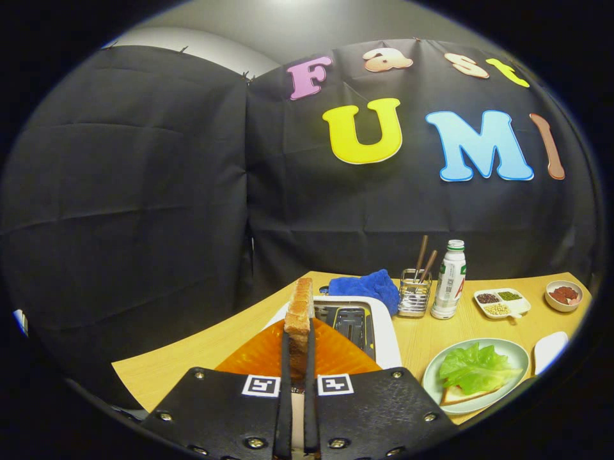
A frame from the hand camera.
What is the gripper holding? A slice of bread
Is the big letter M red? No, the big letter M is blue.
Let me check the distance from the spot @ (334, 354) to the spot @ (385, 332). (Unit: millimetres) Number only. 94
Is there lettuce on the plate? Yes, there is green lettuce on the plate.
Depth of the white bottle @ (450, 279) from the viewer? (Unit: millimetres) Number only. 357
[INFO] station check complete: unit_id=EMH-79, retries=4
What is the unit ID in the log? The unit ID is EMH-79.
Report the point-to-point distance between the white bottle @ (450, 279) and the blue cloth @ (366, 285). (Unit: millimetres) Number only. 210
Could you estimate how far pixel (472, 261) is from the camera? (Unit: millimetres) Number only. 531
